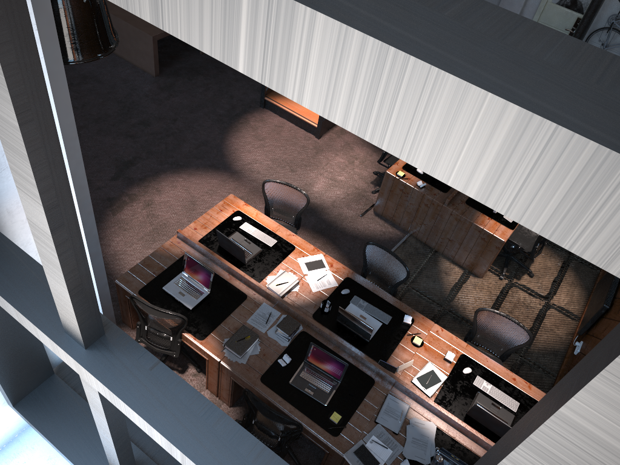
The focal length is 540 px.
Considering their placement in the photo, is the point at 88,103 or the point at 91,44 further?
the point at 88,103

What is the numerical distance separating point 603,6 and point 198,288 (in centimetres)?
921

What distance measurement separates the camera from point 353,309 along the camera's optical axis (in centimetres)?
541

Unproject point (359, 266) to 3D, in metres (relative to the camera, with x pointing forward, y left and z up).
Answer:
(6.85, -0.64, -0.43)

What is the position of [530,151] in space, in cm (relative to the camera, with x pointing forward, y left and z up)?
(26, -11, 4)

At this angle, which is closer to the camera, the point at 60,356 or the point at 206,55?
the point at 60,356

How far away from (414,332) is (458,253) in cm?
201

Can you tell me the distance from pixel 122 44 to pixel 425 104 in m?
9.83

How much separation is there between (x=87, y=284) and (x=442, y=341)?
486 centimetres

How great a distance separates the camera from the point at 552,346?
21.2 ft

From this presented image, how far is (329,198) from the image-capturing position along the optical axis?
762 cm

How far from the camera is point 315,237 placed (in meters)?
7.08

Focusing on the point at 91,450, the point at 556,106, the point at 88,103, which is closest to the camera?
the point at 556,106

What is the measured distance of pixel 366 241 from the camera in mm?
7166

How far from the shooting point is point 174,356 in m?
5.17

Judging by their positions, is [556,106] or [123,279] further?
[123,279]

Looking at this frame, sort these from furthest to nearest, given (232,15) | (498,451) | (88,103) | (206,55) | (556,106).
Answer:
(206,55) → (88,103) → (498,451) → (232,15) → (556,106)

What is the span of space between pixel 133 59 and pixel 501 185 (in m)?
9.76

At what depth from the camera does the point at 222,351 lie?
4.93 m

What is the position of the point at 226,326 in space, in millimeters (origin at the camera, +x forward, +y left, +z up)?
(5112, 793, -896)

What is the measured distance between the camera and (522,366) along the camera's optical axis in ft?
20.4

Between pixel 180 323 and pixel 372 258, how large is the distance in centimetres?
213

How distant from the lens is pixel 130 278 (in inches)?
209
